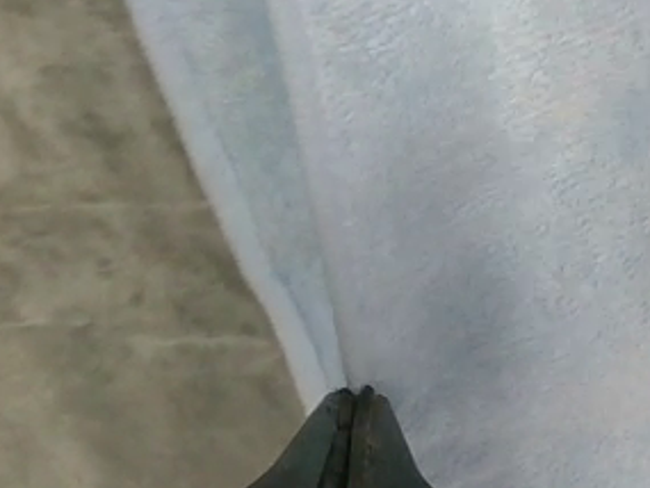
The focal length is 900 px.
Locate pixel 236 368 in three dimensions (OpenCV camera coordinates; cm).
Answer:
(-1.8, 2.5, 17.9)

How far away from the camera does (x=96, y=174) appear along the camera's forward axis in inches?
6.41

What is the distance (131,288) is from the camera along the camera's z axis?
172 millimetres

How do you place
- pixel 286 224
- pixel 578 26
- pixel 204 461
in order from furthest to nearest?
1. pixel 204 461
2. pixel 286 224
3. pixel 578 26

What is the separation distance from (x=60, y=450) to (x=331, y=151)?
0.290 ft

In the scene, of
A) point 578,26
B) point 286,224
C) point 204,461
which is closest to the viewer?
point 578,26

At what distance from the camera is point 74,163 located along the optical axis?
0.532 feet

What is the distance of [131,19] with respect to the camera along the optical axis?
15.1 cm

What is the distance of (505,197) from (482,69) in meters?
0.023

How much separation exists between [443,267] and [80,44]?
0.073 meters

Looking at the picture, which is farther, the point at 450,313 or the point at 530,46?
the point at 450,313

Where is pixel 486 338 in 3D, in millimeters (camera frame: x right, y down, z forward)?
(31, 18, 167)

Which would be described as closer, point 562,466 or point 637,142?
point 637,142

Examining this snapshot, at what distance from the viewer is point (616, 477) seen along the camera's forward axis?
17.7 centimetres

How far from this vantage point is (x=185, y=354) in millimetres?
178

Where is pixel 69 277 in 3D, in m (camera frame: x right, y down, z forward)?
(-0.048, 0.006, 0.172)

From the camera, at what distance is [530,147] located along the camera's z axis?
151 mm

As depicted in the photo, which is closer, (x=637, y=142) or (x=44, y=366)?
(x=637, y=142)

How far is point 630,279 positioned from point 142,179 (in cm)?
8.9

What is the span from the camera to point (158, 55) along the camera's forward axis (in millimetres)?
153

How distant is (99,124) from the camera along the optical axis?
0.159 m

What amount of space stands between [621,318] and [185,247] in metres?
0.082

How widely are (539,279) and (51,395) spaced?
0.327 ft
